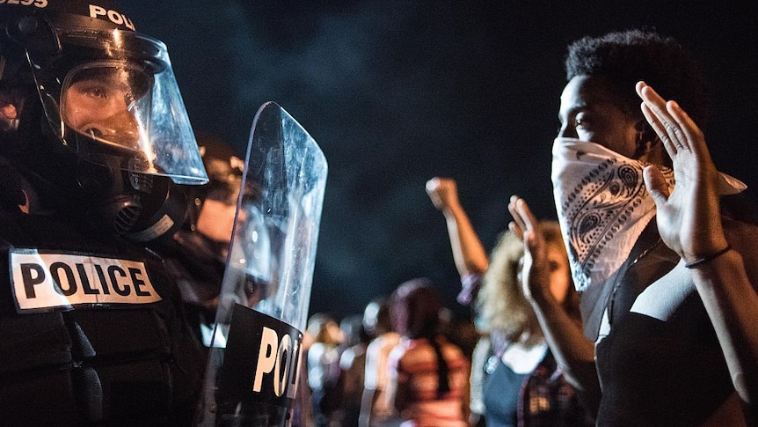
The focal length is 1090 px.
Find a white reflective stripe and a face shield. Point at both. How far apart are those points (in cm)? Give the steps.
White reflective stripe: pixel (76, 281), depth ≈ 131.5 cm
Face shield: pixel (117, 103), depth ≈ 146.2 cm
Difference in the image plane ≈ 22.9 cm
Depth difference = 146.2 - 131.5 = 14.7 cm
Total distance = √(difference in the image plane² + depth difference²) = √(22.9² + 14.7²) = 27.2 cm
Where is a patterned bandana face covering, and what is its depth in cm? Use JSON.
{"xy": [604, 205], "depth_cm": 142.6}
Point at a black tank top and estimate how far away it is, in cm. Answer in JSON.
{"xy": [659, 354], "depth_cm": 129.0}
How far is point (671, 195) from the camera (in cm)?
125.4
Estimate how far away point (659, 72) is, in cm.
146.1
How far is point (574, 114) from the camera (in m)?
1.469
